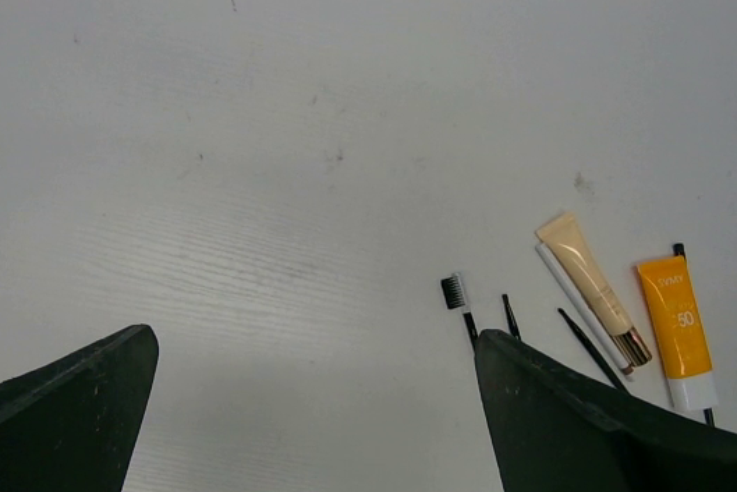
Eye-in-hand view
Of the two upright gridlines in a rule-of-thirds overlay, which one, left or right, is closer to the orange tube at (680, 322)?
=> Right
The beige tube at (588, 283) would end up on which side, right or left, if the picture were turned through 360°?
=> Right
